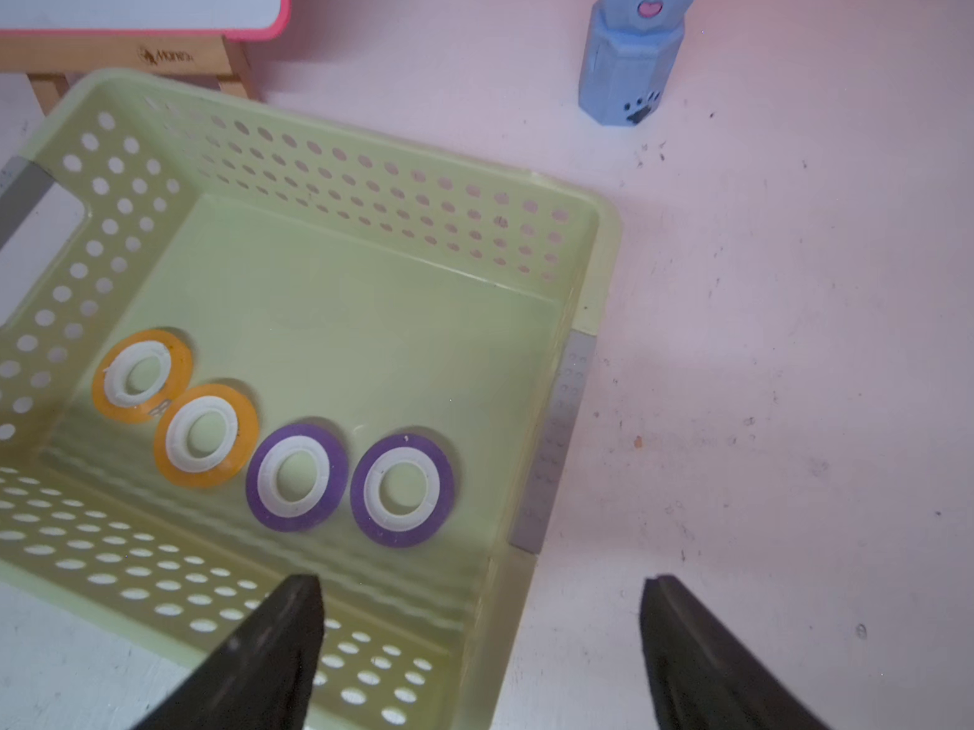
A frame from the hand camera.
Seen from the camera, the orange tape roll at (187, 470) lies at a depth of 9.0 in.
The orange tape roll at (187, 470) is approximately 2.2 in in width.
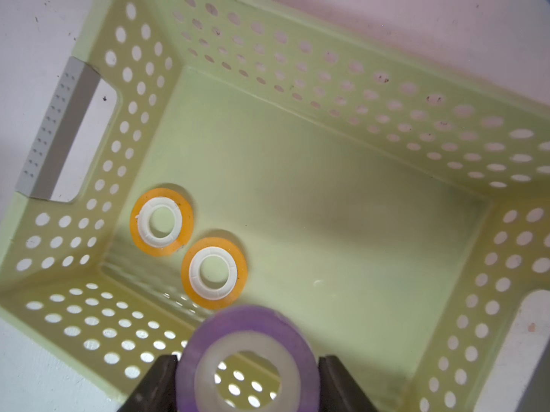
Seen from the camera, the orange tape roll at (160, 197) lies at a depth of 8.7 in.
